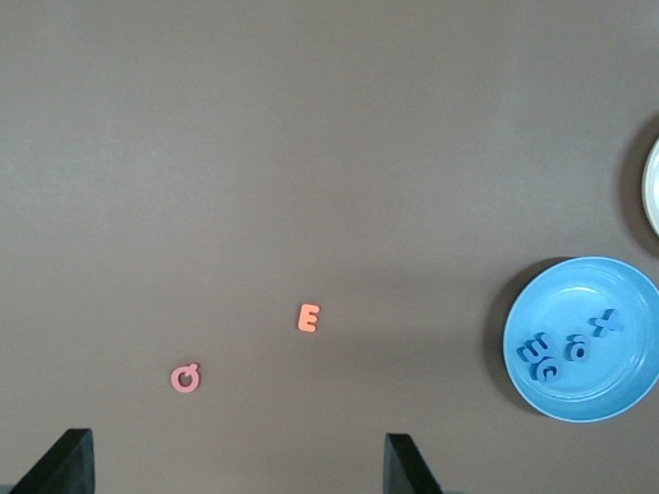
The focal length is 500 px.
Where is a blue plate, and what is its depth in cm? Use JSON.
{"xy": [586, 340], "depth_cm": 58.9}
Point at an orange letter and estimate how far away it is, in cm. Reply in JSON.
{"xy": [308, 318], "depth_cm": 58.2}
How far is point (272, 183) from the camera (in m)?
0.574
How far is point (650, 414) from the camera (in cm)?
60.8
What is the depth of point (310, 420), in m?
0.603
